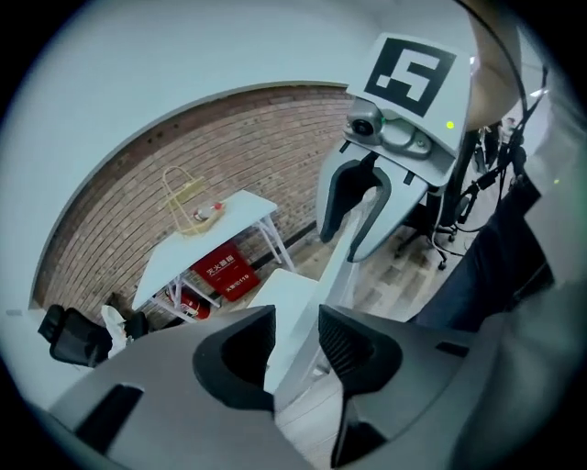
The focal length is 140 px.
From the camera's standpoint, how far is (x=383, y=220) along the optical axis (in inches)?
3.95

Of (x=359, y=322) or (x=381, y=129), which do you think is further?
(x=381, y=129)

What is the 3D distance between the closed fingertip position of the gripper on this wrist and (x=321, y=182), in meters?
0.126

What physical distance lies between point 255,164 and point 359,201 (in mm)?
1034

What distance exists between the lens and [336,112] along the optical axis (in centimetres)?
114.3

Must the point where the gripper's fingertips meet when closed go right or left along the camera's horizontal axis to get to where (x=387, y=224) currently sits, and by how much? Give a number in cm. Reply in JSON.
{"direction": "right", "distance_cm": 6.4}

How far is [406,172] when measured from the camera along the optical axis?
8.4 cm

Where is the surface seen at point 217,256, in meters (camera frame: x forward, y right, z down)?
(0.916, -0.561, 0.138)

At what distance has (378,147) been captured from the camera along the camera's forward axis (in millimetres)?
97

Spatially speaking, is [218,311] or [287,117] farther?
[218,311]

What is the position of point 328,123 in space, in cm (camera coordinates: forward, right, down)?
(115.9, 33.0, -115.3)

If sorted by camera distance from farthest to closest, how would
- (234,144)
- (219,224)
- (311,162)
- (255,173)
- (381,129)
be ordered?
1. (311,162)
2. (255,173)
3. (234,144)
4. (219,224)
5. (381,129)

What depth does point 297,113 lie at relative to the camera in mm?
965

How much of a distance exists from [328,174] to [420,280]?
1.154 metres

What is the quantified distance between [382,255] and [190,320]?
146.5 centimetres

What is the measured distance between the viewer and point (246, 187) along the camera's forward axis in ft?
3.341

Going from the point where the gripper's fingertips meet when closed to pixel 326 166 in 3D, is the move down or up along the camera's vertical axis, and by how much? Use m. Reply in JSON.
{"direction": "up", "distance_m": 0.132}

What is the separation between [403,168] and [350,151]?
0.054 meters

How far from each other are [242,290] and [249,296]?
8.4 cm

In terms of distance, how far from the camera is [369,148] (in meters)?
0.103

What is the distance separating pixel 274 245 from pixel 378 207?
1326 mm

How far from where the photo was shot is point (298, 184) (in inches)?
50.05

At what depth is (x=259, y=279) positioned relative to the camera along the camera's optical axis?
1214mm

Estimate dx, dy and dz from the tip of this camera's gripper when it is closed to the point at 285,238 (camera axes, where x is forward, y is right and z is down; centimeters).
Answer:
(134.0, -11.8, -4.3)

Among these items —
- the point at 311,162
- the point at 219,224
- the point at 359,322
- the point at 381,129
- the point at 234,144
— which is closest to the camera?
the point at 359,322

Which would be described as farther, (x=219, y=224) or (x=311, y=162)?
(x=311, y=162)

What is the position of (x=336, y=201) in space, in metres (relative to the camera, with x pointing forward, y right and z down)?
(0.149, 0.044, -0.040)
